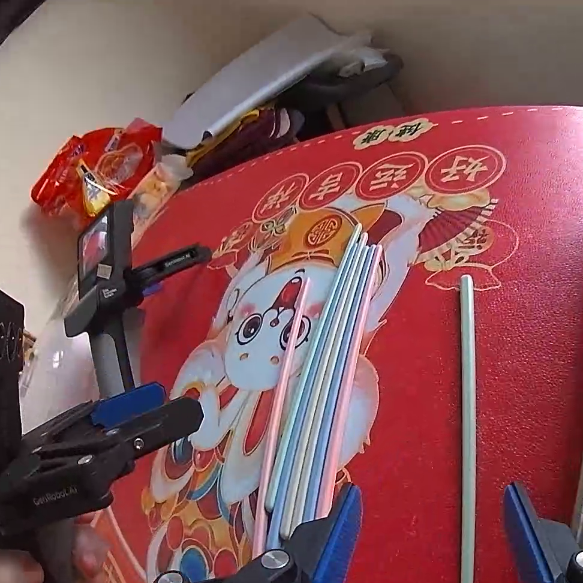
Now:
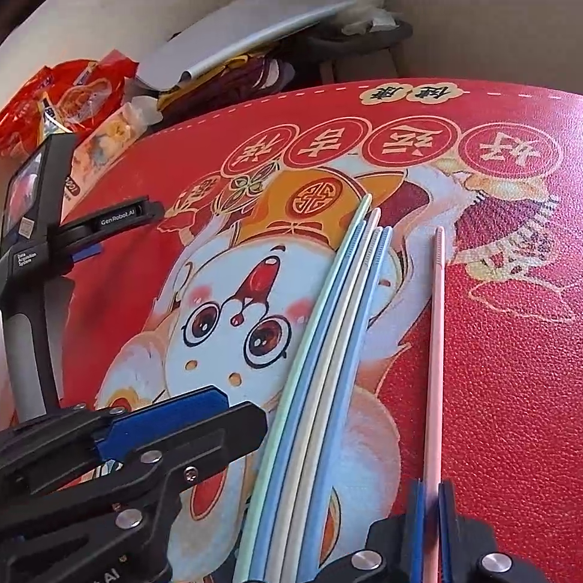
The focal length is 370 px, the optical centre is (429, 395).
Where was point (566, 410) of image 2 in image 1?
[491, 348]
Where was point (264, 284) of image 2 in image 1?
[292, 296]
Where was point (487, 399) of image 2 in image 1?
[436, 348]
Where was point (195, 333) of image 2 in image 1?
[245, 335]
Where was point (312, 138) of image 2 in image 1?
[318, 184]
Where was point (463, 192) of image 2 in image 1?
[426, 211]
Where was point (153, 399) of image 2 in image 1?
[217, 384]
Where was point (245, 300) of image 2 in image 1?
[279, 309]
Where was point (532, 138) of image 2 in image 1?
[482, 156]
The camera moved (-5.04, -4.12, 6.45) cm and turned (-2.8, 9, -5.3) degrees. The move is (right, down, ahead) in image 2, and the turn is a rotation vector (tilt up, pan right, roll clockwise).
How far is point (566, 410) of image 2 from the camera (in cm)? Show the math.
In image 1: (491, 348)
Lens distortion: too large to triangulate
Depth ≈ 14.4 cm
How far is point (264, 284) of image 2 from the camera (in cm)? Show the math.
In image 1: (292, 296)
Lens distortion: too large to triangulate
Depth ≈ 18.7 cm
